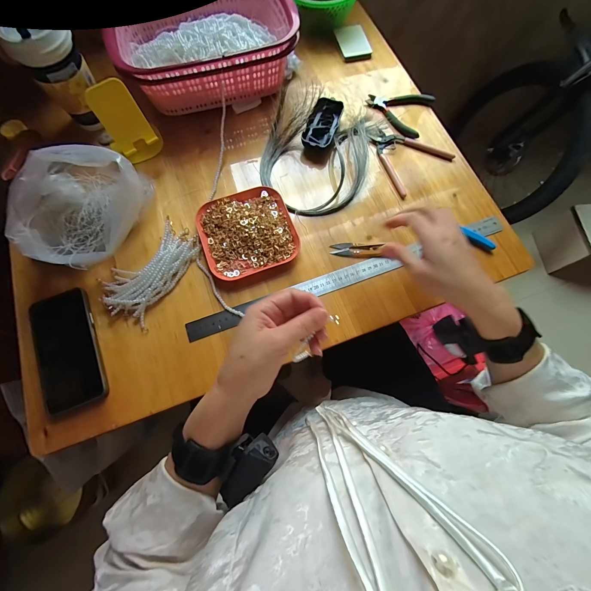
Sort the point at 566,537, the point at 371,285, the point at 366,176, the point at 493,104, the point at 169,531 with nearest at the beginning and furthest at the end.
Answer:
the point at 566,537, the point at 169,531, the point at 371,285, the point at 366,176, the point at 493,104

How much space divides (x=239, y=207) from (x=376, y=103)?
347 mm

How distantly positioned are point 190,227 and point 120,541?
38.5cm

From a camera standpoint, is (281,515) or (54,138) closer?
(281,515)

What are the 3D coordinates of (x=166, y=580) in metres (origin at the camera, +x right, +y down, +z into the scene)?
(-0.107, 0.235, 0.236)

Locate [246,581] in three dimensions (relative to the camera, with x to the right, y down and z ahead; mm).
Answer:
(-28, 164, 163)

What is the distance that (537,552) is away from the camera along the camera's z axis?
0.483 feet

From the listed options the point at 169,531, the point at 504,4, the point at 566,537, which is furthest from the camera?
the point at 504,4

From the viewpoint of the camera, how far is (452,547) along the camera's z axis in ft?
0.52

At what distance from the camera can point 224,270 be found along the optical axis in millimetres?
436

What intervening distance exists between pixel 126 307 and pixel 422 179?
1.721 feet

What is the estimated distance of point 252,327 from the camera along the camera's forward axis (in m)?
0.26

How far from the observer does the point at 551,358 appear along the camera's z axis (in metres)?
0.31

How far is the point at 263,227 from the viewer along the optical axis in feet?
1.44

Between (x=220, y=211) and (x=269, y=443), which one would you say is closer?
(x=269, y=443)

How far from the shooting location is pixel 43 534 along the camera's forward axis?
868 millimetres

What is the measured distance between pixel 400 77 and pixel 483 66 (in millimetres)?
786

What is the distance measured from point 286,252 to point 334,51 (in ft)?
1.56

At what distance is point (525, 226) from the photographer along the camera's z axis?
1256 mm

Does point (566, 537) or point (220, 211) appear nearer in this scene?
point (566, 537)

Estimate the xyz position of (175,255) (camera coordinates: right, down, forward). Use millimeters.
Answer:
(-179, -60, 426)

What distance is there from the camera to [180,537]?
249 mm

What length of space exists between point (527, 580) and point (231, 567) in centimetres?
16.2
